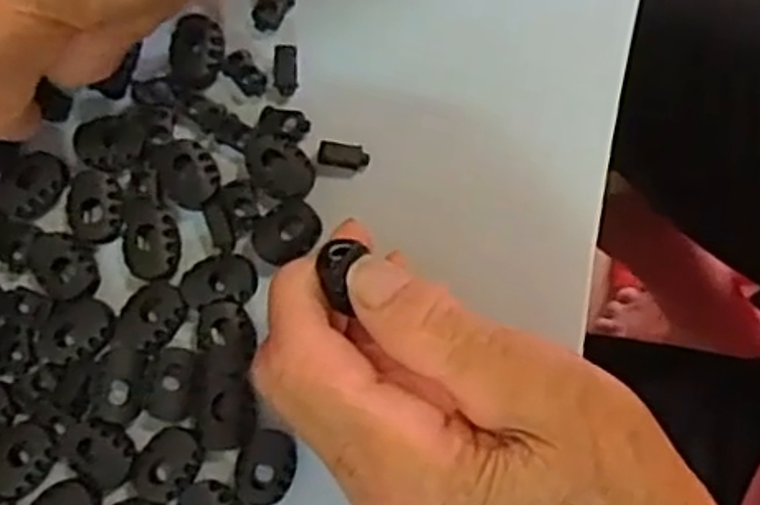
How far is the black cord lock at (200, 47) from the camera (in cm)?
29.9
